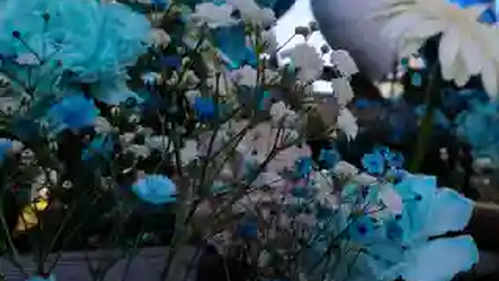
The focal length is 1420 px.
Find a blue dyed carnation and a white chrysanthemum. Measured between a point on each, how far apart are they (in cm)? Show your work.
Blue dyed carnation: pixel (400, 234), depth ≈ 55.2 cm
White chrysanthemum: pixel (455, 38), depth ≈ 74.0 cm
Gap in the image plane ≈ 9.1 cm
Depth gap = 74.0 − 55.2 = 18.8 cm
Straight-line distance = √(gap in the image plane² + depth gap²) = √(9.1² + 18.8²) = 20.9 cm
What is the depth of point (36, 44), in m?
0.535
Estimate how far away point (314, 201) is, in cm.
55.3
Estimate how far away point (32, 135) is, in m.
0.506
